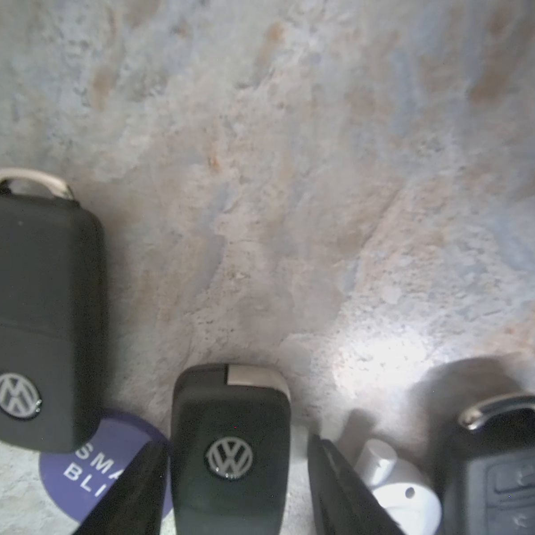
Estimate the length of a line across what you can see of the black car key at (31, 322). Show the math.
Actual size ≈ 6.6 cm
Edges: (28, 169), (35, 449)
Apparent size = sqrt((35 - 28)^2 + (449 - 169)^2) = 280 px
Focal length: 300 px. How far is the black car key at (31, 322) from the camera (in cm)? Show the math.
Distance = focal length * actual size / apparent size = 300 * 6.6 / 280 = 7.1 cm
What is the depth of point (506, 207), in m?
0.073
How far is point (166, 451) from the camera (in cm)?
9.1
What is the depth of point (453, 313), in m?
0.081
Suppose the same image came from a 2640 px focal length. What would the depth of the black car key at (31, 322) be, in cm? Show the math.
Distance = focal length * actual size / apparent size = 2640 * 6.6 / 280 = 62.2 cm
